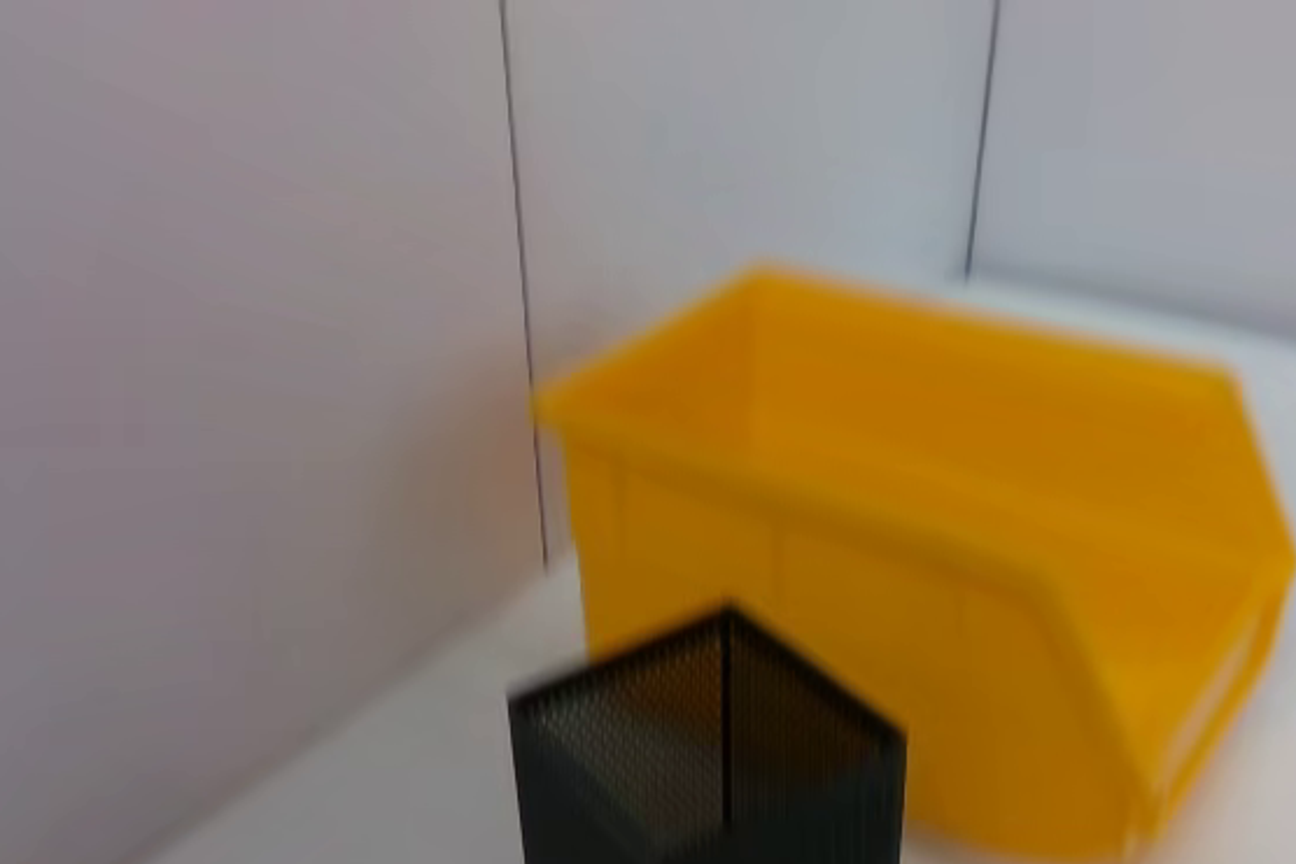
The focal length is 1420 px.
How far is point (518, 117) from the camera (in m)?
0.512
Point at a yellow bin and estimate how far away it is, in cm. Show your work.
Pixel: (1043, 494)
Edges: (569, 491), (1268, 644)
Apparent span = sqrt((1268 - 569)^2 + (644 - 491)^2) = 716 px
Actual span: about 24.0 cm
Distance from the camera = focal length * actual span / apparent span = 1420 * 24.0 / 716 = 47.6 cm
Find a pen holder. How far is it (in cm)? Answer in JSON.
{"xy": [709, 792], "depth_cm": 40.9}
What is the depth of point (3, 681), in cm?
41.1
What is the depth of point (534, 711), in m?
0.362
